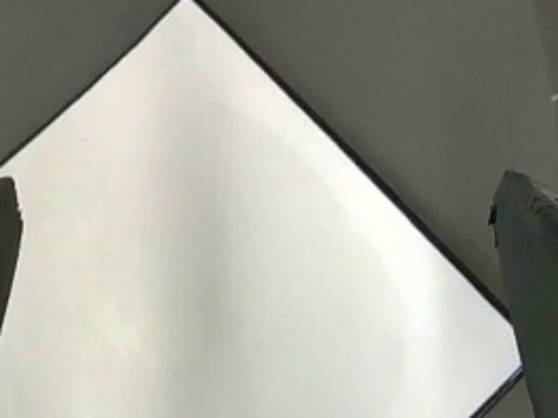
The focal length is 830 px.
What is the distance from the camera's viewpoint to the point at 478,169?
35.3 centimetres

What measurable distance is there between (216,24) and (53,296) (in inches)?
5.46

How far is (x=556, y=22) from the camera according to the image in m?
0.361

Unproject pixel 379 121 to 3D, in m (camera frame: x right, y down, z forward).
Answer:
(0.044, -0.039, 0.365)

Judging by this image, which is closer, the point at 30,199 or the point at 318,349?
the point at 318,349

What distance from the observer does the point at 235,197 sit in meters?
0.354

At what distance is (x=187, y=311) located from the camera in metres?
0.349

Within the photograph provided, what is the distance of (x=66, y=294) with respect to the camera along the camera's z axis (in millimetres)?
360

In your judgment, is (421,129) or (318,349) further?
(421,129)

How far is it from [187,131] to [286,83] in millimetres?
51

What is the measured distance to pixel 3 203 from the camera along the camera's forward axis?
0.141m

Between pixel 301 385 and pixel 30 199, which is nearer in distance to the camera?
pixel 301 385

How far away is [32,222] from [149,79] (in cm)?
8.2

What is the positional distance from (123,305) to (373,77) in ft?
0.483

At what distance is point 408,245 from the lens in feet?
1.102

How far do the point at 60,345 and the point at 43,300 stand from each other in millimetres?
21

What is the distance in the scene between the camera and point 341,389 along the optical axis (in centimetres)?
33.2

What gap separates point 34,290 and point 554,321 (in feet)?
0.919

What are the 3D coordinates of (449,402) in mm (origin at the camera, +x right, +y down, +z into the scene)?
(63, 71, 321)

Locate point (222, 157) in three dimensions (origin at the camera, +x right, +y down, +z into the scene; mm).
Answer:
(-24, -23, 358)

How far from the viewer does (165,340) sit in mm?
349
